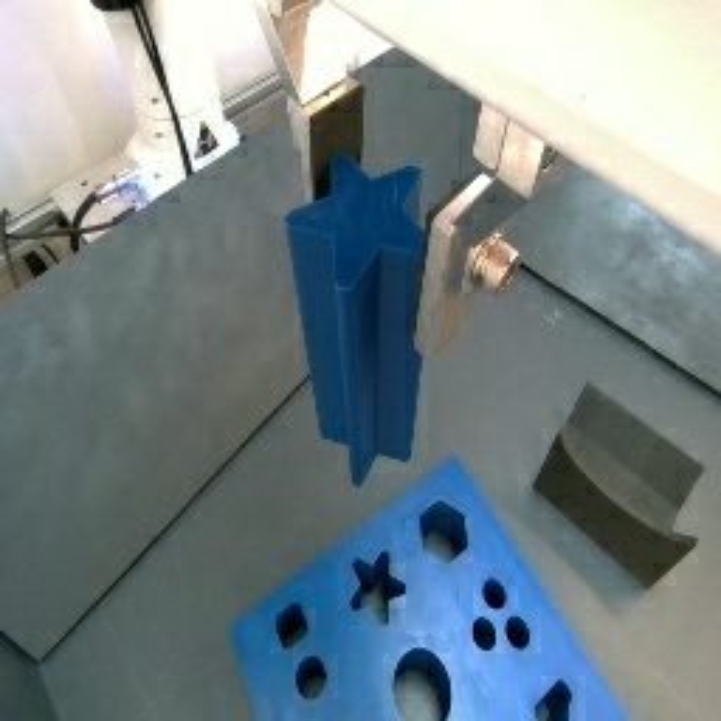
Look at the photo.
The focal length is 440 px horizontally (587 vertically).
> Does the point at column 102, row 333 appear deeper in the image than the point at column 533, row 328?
no
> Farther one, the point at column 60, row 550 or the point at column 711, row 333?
point at column 711, row 333
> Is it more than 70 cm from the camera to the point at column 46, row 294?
no
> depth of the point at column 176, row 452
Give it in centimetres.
43.8
